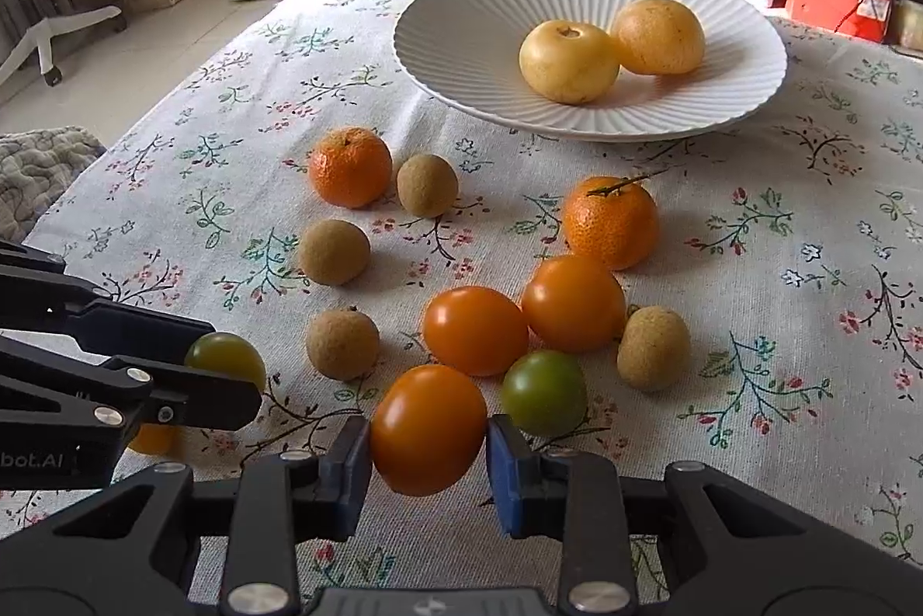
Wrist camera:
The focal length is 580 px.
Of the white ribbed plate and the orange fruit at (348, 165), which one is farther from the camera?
white ribbed plate
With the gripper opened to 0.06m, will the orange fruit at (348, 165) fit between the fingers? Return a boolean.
True
